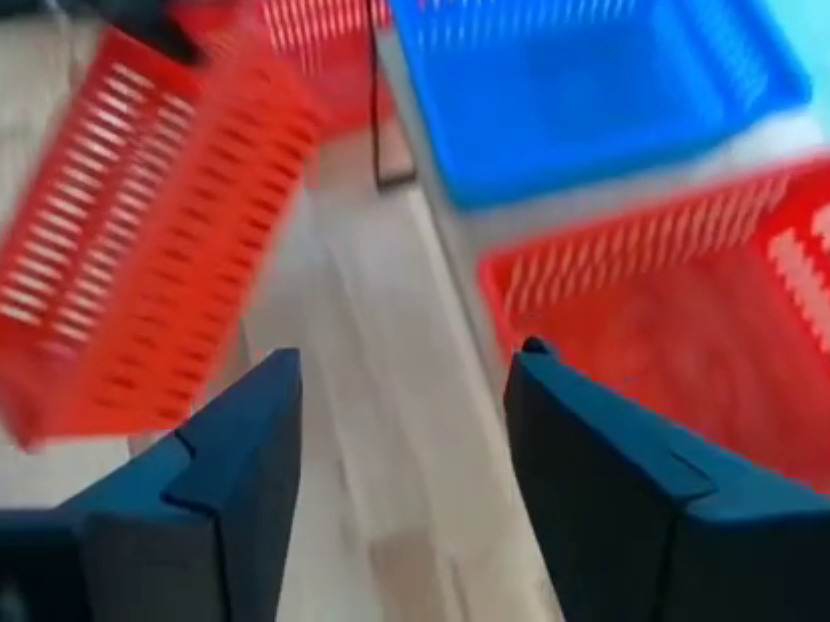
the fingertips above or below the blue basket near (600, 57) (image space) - below
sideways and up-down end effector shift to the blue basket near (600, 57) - 12.0 cm to the right / 3.8 cm up
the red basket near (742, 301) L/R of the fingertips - right
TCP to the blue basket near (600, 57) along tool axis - 25.4 cm
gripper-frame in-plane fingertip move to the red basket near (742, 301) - 16.7 cm to the right / 6.2 cm down
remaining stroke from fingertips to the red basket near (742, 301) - 16.9 cm
